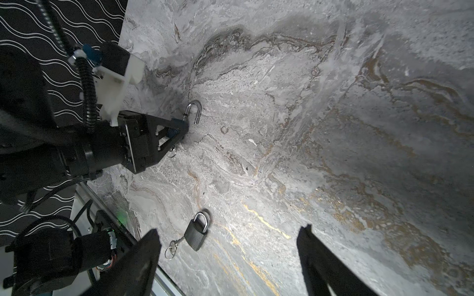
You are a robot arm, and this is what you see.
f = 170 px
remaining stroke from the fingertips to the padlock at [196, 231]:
0.102 m
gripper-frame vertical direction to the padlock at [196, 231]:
Down
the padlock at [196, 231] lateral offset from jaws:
Left: 0.045 m
